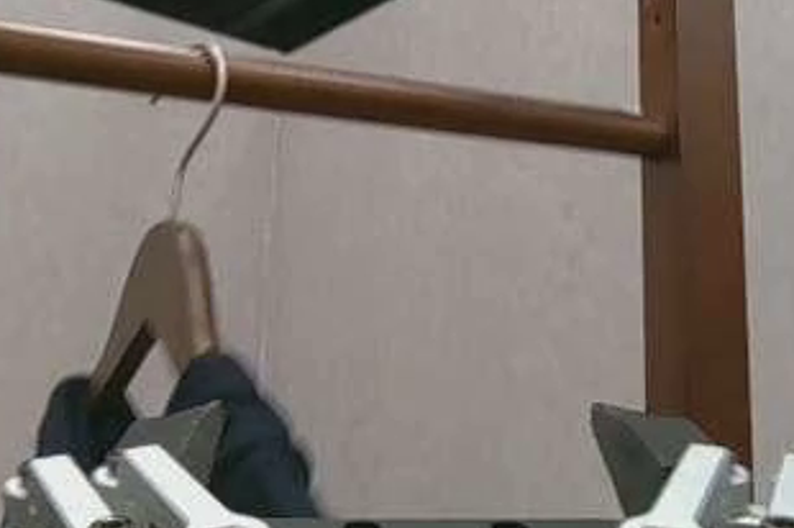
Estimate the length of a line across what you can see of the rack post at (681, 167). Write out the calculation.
Real size ≈ 4.7 cm
Opposite edges: (645, 169), (742, 165)
Apparent size = √((742 - 645)² + (169 - 165)²) = 97 px
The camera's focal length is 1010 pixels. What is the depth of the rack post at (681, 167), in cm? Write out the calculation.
Depth = focal length · real size / apparent size = 1010 · 4.7 / 97 = 48.9 cm
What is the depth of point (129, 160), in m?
2.28
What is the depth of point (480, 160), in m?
1.86
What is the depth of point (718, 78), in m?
0.51
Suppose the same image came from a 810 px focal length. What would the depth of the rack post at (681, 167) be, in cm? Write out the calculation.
Depth = focal length · real size / apparent size = 810 · 4.7 / 97 = 39.2 cm
